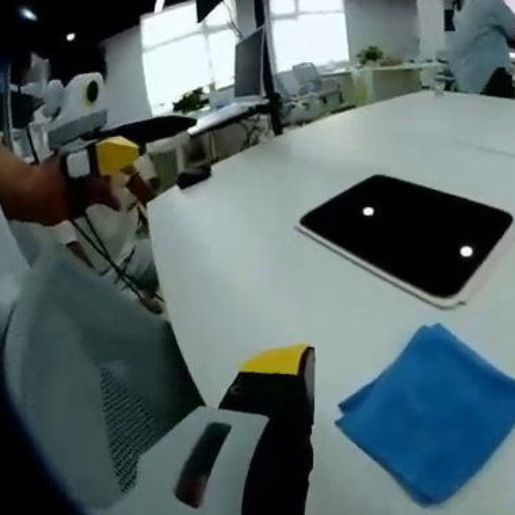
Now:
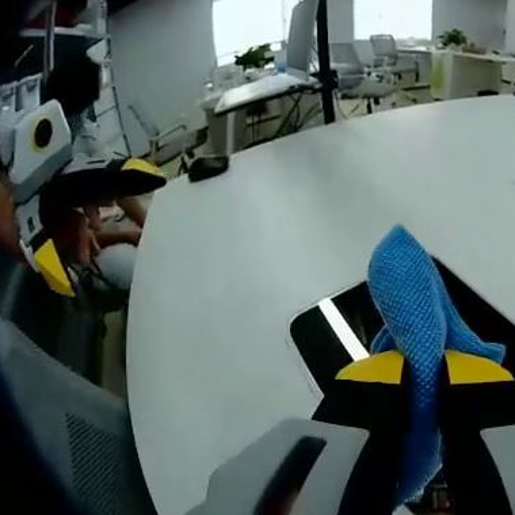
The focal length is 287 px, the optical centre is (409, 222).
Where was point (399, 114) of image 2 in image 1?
[338, 117]
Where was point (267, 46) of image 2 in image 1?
[200, 90]
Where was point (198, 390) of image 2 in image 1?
[238, 279]
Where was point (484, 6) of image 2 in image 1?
[396, 19]
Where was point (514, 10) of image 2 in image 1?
[424, 18]
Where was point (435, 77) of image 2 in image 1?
[358, 96]
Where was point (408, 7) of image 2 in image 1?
[324, 32]
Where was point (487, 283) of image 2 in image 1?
[422, 181]
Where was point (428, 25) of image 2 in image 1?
[345, 46]
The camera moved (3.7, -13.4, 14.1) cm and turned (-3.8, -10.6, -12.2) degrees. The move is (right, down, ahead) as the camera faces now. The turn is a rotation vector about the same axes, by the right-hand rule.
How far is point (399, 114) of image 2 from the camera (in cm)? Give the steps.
Same point in image 1: (338, 117)
Lens distortion: too large to triangulate
Estimated depth ≈ 71.4 cm
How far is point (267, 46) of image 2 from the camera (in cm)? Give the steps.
Same point in image 1: (200, 90)
Lens distortion: too large to triangulate
Estimated depth ≈ 219.6 cm
